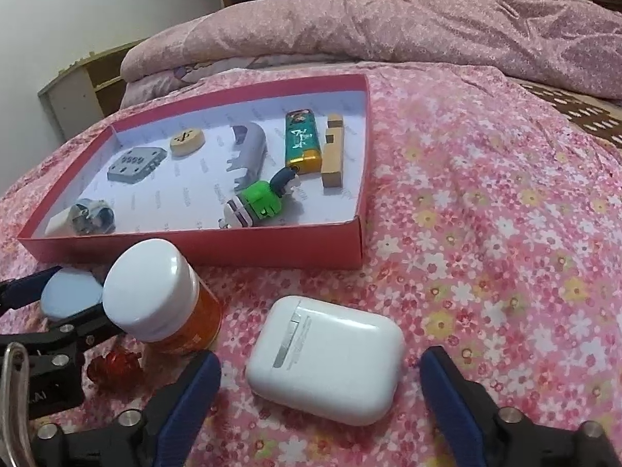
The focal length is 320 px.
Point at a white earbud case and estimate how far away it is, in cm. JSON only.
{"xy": [329, 361], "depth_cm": 10.6}
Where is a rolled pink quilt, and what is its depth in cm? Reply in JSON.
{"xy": [398, 36], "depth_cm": 51.4}
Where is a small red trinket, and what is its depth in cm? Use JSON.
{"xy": [113, 368], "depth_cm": 12.0}
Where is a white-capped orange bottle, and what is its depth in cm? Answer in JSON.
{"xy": [156, 298], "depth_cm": 10.5}
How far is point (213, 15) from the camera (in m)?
0.652
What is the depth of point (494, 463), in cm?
5.8
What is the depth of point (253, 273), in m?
0.156
